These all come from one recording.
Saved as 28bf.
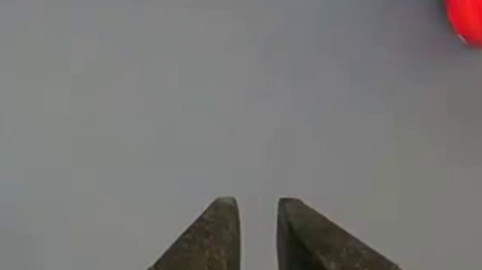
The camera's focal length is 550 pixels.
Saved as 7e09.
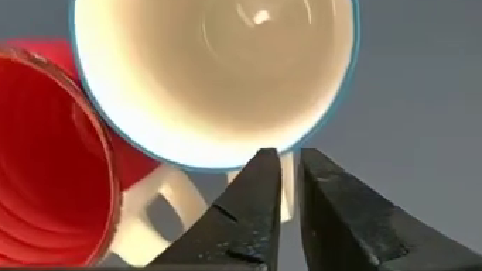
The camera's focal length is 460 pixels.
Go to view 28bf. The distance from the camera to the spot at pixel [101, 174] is 244 mm.
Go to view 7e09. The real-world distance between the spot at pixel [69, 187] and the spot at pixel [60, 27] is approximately 110 mm.
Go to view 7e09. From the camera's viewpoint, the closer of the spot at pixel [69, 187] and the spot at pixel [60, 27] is the spot at pixel [69, 187].
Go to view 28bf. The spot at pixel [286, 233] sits 96 mm from the camera.
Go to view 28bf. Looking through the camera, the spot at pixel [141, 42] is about 257 mm away.
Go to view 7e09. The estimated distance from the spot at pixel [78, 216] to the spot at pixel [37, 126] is 43 mm.
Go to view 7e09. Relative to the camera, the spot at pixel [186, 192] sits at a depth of 214 mm.
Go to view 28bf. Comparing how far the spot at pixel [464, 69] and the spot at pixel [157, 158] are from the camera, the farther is the spot at pixel [464, 69].
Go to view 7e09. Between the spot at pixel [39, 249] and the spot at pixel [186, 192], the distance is 64 mm.
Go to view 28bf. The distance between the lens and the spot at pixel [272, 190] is 284 mm.
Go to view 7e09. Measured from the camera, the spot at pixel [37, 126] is 199 mm away.
